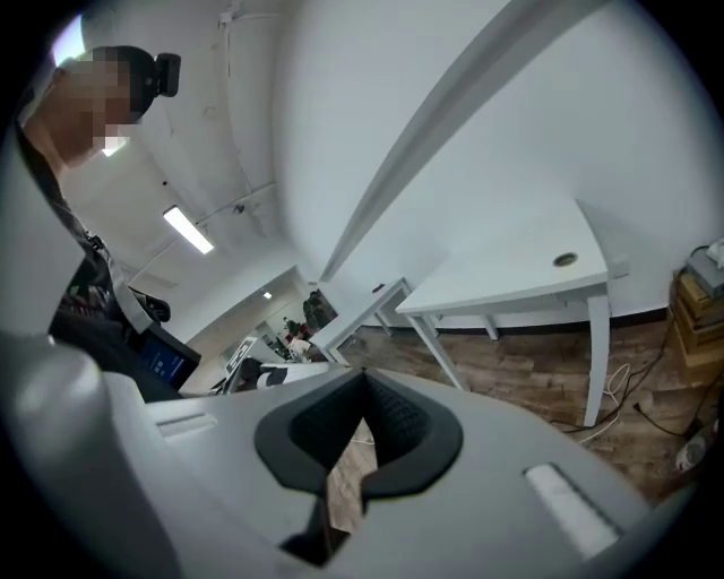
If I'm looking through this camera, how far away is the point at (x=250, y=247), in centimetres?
It's roughly 336.9 centimetres from the lens.
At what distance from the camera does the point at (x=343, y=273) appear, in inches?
107.7 inches from the camera.
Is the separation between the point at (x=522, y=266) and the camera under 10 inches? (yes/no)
No.
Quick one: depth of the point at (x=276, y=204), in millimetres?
I'd say 2853 millimetres.
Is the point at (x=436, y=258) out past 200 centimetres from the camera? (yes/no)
No.
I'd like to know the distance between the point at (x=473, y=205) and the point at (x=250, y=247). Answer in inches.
Straight line: 161.5 inches.
